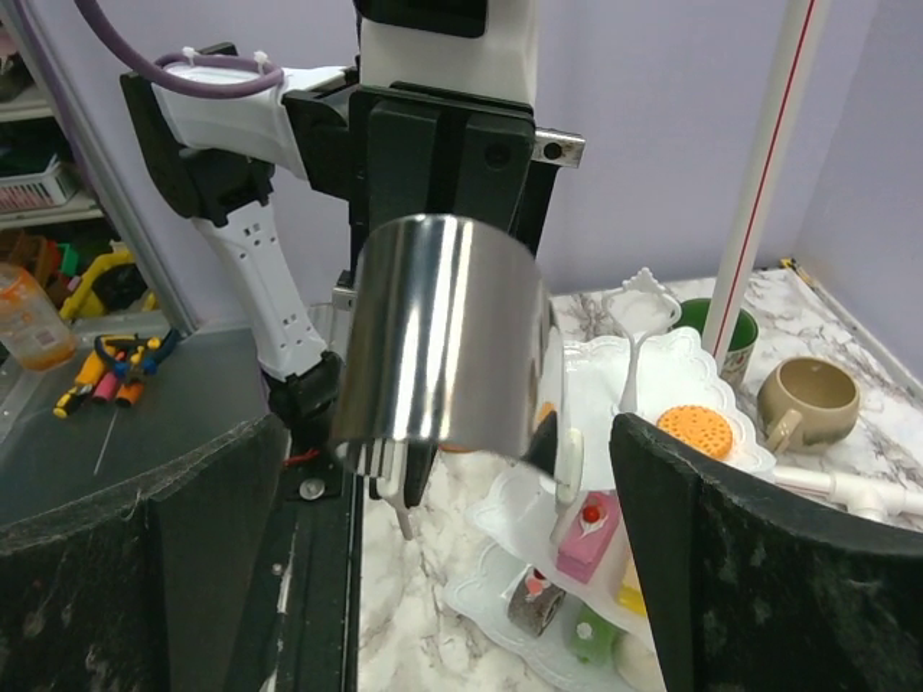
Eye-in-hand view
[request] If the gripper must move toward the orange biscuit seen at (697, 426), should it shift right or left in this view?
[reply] right
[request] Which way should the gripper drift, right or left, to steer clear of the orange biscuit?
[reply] left
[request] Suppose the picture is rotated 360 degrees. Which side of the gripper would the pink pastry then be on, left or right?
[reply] right
